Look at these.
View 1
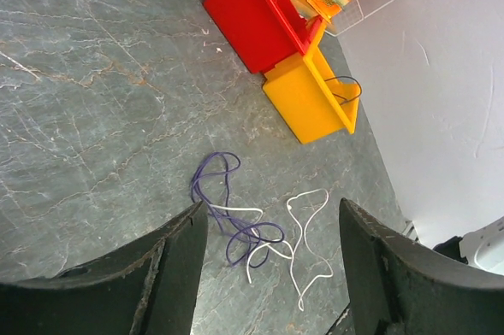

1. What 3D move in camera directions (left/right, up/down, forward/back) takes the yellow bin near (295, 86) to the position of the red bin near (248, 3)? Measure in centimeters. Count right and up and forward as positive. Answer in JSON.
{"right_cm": -5.5, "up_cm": 8.1, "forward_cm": -4.9}
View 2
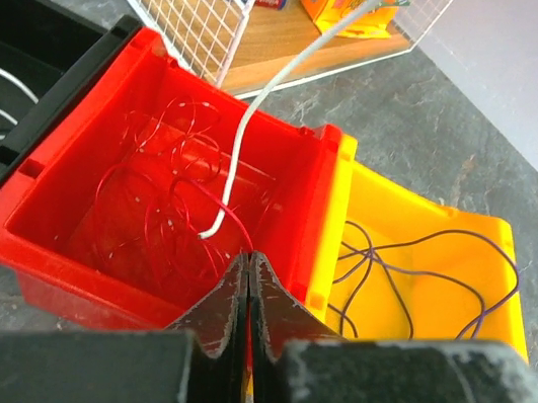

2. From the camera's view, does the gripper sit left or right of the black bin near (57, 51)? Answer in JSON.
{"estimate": "right"}
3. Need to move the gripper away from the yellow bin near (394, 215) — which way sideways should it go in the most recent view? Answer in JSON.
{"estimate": "left"}
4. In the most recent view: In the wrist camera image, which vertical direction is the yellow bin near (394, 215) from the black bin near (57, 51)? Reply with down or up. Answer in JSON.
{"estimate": "down"}
